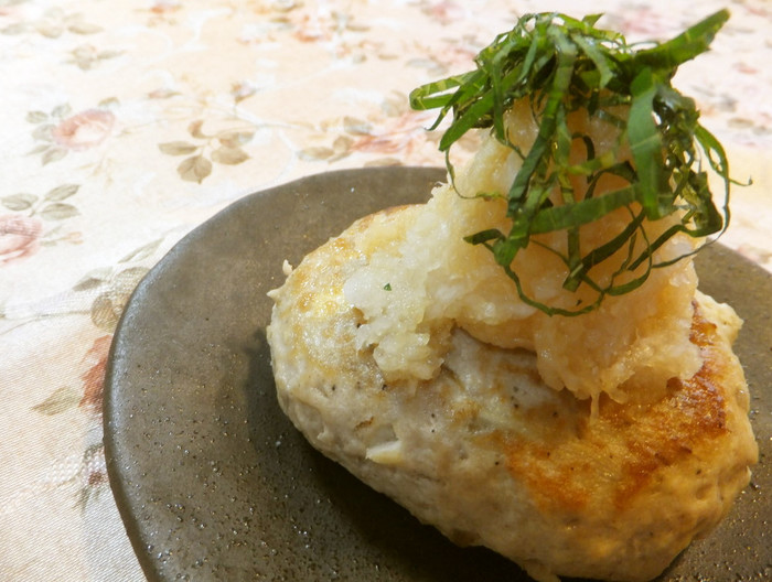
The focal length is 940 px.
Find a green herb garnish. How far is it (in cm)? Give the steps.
Pixel: (547, 169)
Edges: (494, 41), (690, 252)
Size in pixels = sqrt((690 - 494)**2 + (252 - 41)**2) = 288 px
Actual size ~ 4.6 cm
Depth = focal length * actual size / size in pixels = 940 * 4.6 / 288 = 15.0 cm
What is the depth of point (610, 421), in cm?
16.5
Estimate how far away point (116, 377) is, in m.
0.18
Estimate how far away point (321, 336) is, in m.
0.17
